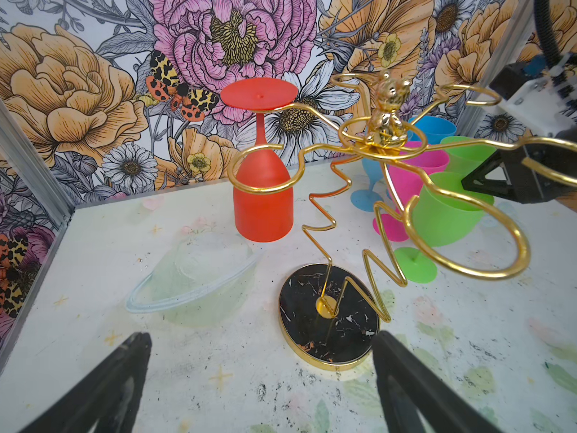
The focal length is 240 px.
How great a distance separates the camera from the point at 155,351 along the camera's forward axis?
1.155 feet

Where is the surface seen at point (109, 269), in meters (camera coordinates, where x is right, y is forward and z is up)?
(-0.349, 0.441, -0.096)

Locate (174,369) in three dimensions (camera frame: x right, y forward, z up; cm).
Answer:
(-16.5, 33.9, -20.5)

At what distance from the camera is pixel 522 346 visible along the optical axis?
1.305 ft

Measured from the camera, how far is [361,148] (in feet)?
0.664

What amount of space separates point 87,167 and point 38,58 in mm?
221

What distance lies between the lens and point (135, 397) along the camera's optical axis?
0.266 ft

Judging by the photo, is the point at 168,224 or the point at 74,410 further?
the point at 168,224

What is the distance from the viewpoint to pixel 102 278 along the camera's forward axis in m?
0.427

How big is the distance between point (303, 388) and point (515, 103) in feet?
1.353

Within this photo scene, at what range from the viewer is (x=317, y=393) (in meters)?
0.335

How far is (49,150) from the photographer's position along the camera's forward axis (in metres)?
0.489

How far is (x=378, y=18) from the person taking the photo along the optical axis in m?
0.561

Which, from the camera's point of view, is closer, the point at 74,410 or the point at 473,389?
the point at 74,410

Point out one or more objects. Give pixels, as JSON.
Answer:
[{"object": "gold wire wine glass rack", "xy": [383, 112]}, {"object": "red wine glass", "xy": [263, 202]}, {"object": "clear glass dish", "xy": [193, 277]}]

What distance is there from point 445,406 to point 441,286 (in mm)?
451

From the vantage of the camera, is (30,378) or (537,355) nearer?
(30,378)

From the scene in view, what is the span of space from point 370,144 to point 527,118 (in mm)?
227
